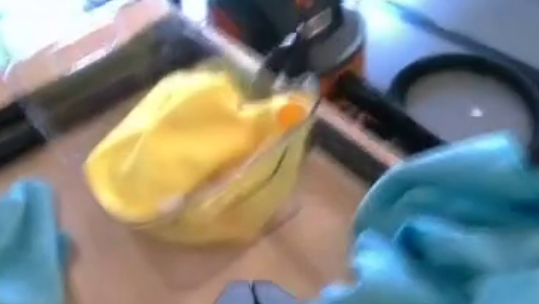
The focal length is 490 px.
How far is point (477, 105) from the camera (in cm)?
161.1
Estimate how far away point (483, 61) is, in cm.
168.7
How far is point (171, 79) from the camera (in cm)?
43.8
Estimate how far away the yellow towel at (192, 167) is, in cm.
42.2
